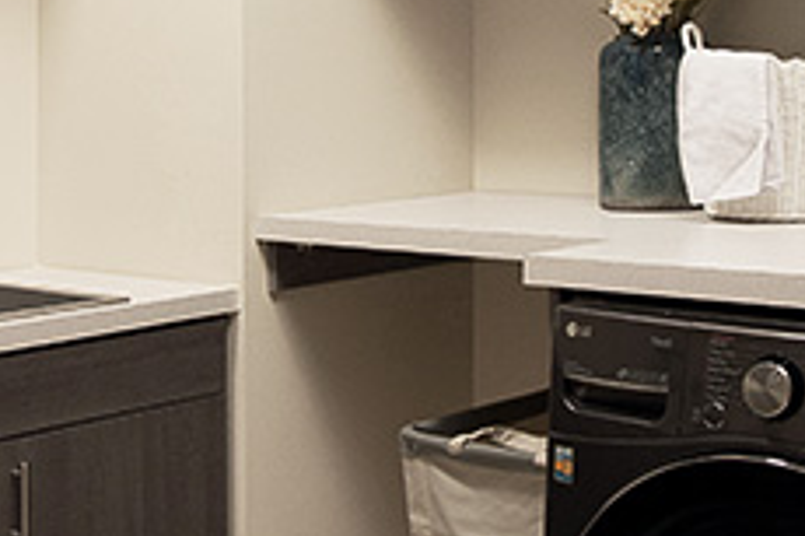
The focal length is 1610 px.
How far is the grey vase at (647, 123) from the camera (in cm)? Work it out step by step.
Opposite edges: (630, 34), (639, 213)
Real size ≈ 28.3 cm
Size in pixels = √((639 − 630)² + (213 − 34)²) = 179 px
Depth = focal length × real size / size in pixels = 1610 × 28.3 / 179 = 254.5 cm
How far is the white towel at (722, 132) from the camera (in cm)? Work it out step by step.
Opposite edges: (697, 30), (703, 213)
Real size ≈ 25.7 cm
Size in pixels = √((703 − 697)² + (213 − 30)²) = 183 px
Depth = focal length × real size / size in pixels = 1610 × 25.7 / 183 = 226.1 cm
